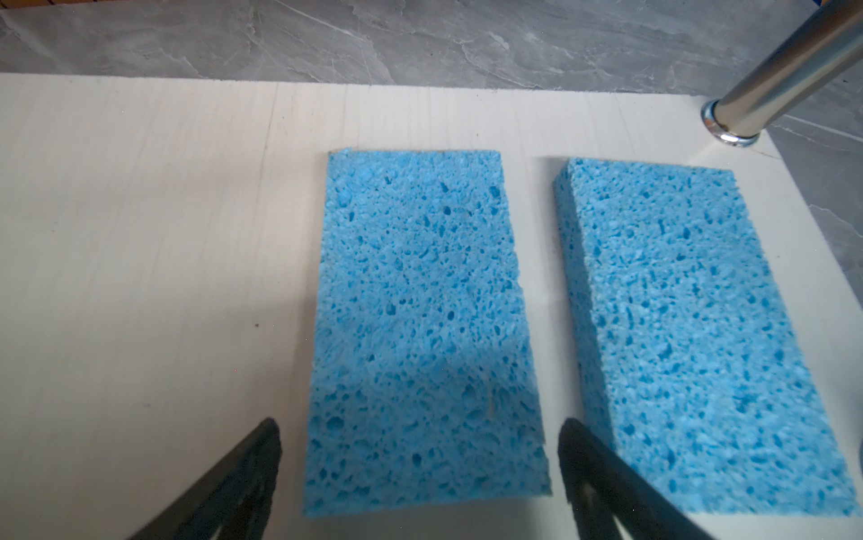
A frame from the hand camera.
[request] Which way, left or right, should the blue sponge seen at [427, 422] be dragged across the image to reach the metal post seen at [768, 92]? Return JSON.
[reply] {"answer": "right"}
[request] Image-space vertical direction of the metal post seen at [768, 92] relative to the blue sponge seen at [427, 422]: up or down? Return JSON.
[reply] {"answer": "up"}
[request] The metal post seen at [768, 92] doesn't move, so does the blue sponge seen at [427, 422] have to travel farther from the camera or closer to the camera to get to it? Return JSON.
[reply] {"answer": "farther"}
